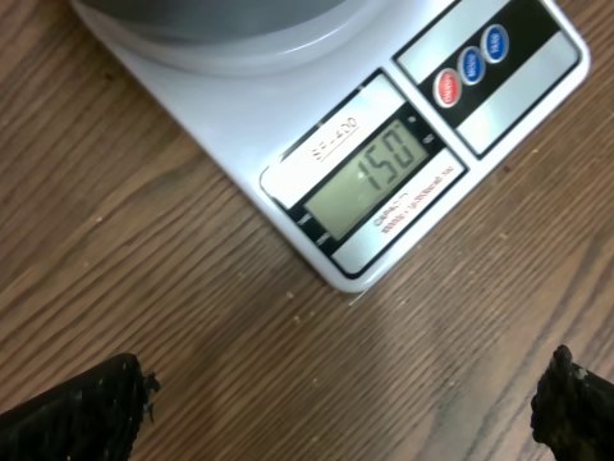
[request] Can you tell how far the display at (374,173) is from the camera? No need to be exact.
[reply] About 16 cm.
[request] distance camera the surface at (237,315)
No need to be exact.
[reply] About 18 cm.
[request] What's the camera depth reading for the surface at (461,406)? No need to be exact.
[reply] About 17 cm.
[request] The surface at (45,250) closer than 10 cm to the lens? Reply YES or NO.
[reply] NO.
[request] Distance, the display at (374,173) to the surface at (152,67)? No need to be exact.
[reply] About 10 cm.
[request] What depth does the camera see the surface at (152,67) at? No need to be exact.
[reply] About 17 cm.
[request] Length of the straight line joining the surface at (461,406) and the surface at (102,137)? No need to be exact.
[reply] About 19 cm.
